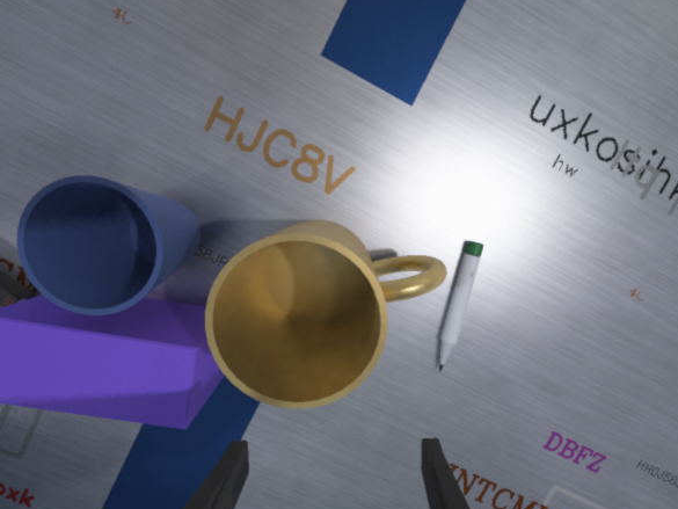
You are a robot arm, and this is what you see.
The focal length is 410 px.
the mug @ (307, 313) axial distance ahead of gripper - 0.129 meters.
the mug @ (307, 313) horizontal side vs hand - Left.
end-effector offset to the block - Left: 0.119 meters; up: 0.013 meters; forward: 0.059 meters.
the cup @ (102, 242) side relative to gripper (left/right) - Left.
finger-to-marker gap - 0.149 meters.
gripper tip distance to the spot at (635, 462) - 0.279 meters.
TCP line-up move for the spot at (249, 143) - Left: 0.062 meters; up: 0.129 meters.
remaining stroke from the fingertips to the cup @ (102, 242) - 0.101 meters.
